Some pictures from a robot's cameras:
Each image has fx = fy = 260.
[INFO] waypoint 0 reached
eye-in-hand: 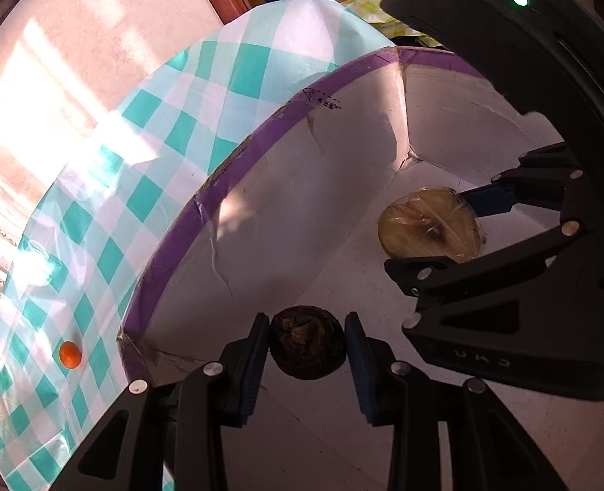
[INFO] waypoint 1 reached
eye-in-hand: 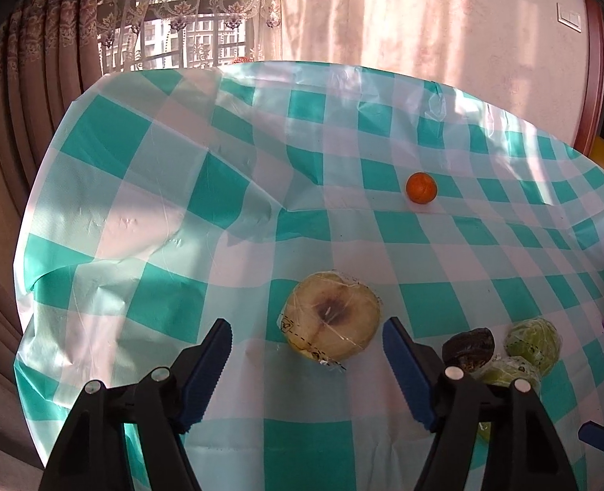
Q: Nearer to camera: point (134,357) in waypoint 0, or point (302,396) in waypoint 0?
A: I'd say point (134,357) in waypoint 0.
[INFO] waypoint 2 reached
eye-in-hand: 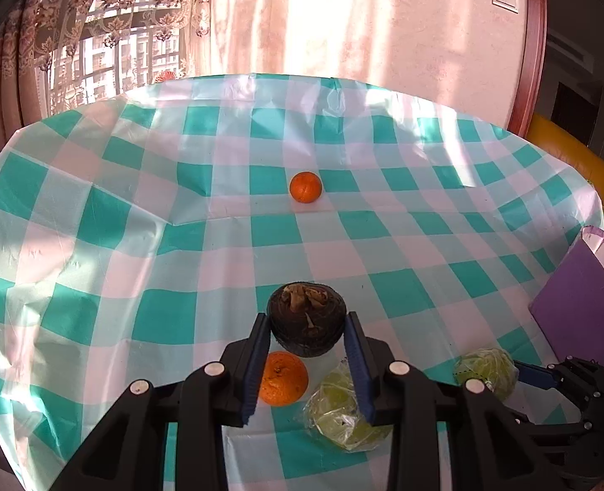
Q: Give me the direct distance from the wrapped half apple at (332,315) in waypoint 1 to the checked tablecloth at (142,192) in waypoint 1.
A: Roughly 6.1 inches in a straight line.
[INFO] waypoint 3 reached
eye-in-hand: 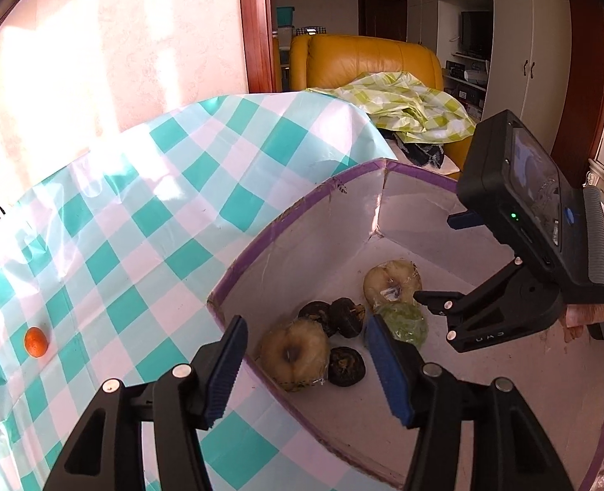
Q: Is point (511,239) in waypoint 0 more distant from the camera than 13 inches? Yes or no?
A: no
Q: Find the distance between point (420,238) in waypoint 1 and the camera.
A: Roughly 10.4 inches.
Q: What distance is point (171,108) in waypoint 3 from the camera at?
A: It's roughly 23.2 inches from the lens.
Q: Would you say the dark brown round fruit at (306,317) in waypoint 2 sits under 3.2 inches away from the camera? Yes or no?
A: no
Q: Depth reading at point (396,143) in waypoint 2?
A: Somewhere near 17.4 inches.
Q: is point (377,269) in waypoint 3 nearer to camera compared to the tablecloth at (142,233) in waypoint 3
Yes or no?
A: yes
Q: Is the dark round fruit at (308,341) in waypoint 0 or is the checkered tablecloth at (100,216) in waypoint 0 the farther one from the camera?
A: It would be the checkered tablecloth.
